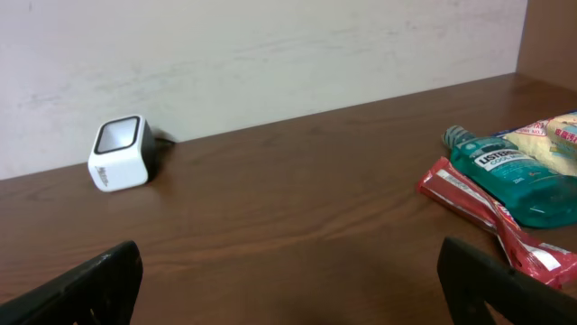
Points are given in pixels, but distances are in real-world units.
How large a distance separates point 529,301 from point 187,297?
0.291 metres

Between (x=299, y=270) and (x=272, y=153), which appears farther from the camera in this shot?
(x=272, y=153)

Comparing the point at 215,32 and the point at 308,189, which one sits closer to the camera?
the point at 308,189

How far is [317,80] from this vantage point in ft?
1.903

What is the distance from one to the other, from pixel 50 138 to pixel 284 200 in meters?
0.530

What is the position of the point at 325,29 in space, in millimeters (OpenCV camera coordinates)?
(73, -242, 535)

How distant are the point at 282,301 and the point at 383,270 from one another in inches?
3.84

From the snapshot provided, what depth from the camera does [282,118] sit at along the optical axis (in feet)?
2.008

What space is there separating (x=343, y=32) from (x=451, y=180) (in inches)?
13.99

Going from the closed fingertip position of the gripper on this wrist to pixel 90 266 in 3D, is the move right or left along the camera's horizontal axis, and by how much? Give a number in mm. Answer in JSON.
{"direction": "left", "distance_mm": 49}

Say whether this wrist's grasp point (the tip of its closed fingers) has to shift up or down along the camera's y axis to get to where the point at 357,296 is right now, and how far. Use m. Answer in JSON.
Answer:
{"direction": "down", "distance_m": 0.083}

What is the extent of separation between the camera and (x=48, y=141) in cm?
59.3

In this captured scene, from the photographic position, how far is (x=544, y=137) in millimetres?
319

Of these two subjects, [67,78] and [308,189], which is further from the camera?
[67,78]

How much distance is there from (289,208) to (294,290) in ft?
0.382

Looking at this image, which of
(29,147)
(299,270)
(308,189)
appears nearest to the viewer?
(299,270)

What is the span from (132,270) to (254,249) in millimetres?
245

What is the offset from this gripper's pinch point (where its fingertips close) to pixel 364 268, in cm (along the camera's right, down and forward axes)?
(7.5, 6.7, 18.2)

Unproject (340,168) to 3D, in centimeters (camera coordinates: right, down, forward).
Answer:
(7.9, 1.0, 42.3)

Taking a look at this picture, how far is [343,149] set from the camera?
1.524ft

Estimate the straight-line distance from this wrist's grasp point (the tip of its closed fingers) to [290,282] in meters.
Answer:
0.203

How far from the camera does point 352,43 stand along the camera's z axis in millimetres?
551

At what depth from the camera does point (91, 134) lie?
594 millimetres

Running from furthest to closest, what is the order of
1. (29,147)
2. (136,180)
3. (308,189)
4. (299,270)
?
(29,147)
(136,180)
(308,189)
(299,270)

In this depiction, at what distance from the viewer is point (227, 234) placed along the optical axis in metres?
0.354

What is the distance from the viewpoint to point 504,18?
21.65 inches

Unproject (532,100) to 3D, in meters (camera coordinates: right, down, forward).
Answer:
(0.406, -0.100, 0.477)
